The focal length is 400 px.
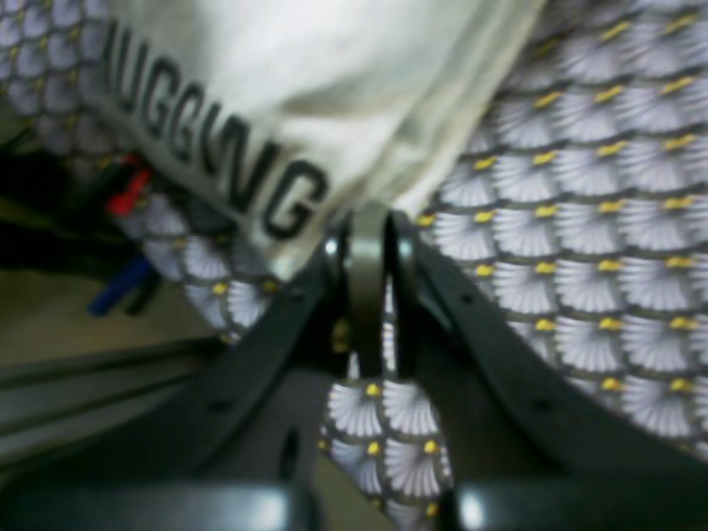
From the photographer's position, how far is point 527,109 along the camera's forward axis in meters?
0.181

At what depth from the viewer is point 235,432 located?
55 millimetres

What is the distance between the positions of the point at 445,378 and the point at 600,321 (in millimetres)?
124

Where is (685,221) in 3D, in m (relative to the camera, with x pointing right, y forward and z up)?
(0.143, 0.163, 0.019)

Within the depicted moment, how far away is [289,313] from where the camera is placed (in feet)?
0.268

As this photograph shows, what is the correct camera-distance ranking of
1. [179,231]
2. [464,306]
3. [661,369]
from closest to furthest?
[464,306]
[661,369]
[179,231]

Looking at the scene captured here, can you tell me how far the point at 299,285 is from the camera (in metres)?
0.091

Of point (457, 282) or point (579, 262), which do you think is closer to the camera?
point (457, 282)

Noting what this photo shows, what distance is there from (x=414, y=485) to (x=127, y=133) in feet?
0.770

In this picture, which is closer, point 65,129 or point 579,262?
point 579,262

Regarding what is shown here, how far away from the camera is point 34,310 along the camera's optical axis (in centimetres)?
119.8

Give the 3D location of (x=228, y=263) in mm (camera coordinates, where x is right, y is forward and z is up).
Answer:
(-65, 216, 1)

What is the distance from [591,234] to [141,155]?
0.236m

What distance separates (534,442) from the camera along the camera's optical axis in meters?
0.050

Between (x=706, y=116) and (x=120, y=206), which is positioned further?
(x=120, y=206)

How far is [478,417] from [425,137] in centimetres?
15.0

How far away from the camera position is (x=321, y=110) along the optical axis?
0.197 meters

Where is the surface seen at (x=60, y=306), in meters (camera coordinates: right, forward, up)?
(-0.808, 1.174, -0.113)

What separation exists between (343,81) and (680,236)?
0.549 feet

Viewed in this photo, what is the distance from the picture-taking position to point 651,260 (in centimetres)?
16.5

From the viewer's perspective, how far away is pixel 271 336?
0.075m

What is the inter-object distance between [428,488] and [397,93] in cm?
18.2

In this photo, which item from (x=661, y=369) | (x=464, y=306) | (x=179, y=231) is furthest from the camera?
(x=179, y=231)
